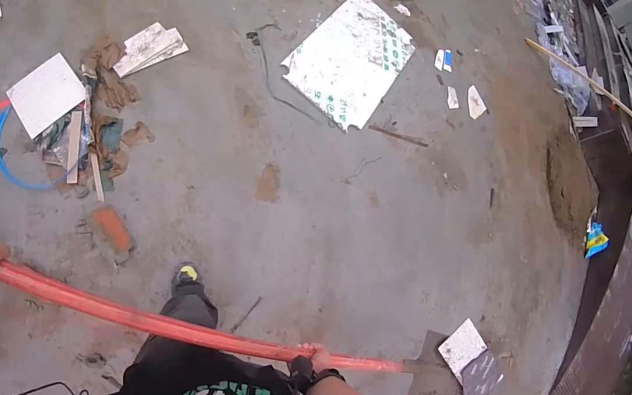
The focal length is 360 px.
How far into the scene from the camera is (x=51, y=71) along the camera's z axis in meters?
1.131

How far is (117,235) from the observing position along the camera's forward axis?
1096mm

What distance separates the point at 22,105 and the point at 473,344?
76.34 inches

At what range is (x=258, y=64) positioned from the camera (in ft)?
5.137

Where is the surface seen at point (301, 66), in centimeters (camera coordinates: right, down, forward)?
(-5.3, -62.5, 163.0)

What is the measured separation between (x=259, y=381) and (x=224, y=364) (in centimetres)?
7.9

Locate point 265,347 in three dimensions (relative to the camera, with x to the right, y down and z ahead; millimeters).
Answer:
(-80, 265, 586)

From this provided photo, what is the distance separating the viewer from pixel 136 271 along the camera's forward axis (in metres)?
1.190

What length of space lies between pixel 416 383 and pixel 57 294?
103.4cm

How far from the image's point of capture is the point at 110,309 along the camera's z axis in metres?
0.422

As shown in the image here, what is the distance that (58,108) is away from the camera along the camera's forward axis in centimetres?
110.0

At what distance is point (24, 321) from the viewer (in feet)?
3.167

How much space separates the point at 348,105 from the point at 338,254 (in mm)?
707

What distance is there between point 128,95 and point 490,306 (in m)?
2.262

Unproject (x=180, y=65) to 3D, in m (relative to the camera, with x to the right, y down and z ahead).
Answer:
(-0.580, -0.589, 1.416)

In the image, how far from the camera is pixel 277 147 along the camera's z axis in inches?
59.98

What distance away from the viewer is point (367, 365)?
796mm
